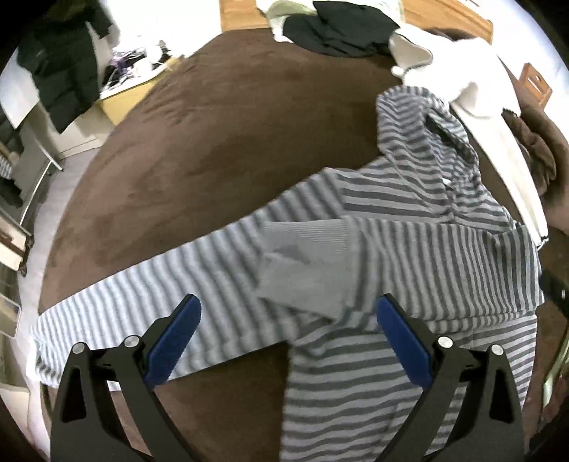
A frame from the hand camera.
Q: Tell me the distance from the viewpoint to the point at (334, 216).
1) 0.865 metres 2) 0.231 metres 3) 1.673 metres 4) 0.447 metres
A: 2
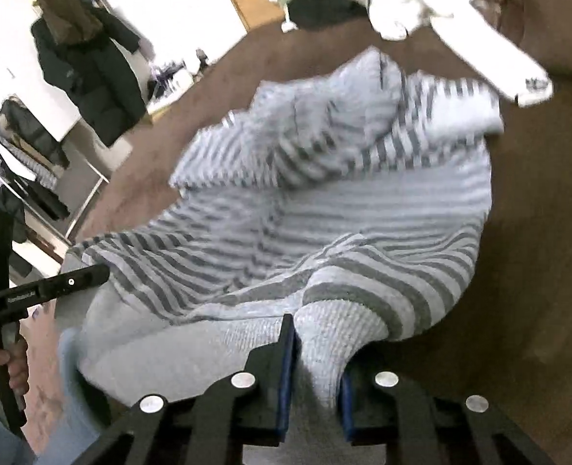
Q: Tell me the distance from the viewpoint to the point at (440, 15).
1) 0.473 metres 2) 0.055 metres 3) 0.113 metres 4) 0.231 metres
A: 1
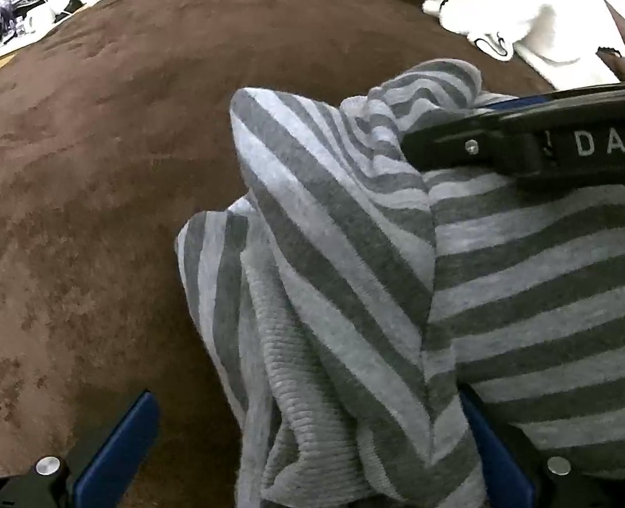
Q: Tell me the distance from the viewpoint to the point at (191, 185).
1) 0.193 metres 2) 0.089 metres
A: 1
